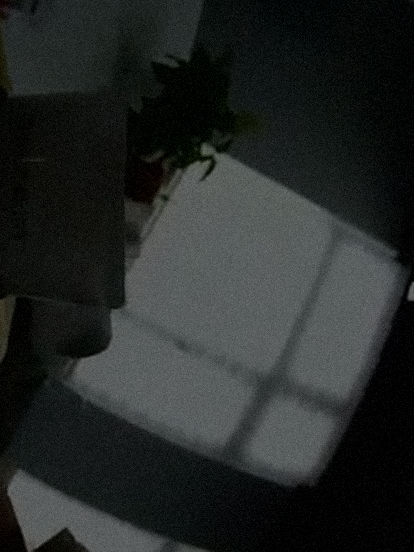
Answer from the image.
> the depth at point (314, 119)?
I'd say 260 cm.
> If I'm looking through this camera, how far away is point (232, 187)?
Close to 252 cm.
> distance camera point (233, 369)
Roughly 247 cm from the viewpoint.
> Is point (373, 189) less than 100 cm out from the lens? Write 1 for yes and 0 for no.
0
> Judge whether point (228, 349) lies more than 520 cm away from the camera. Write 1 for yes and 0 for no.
0
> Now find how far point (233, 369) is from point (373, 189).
152 cm
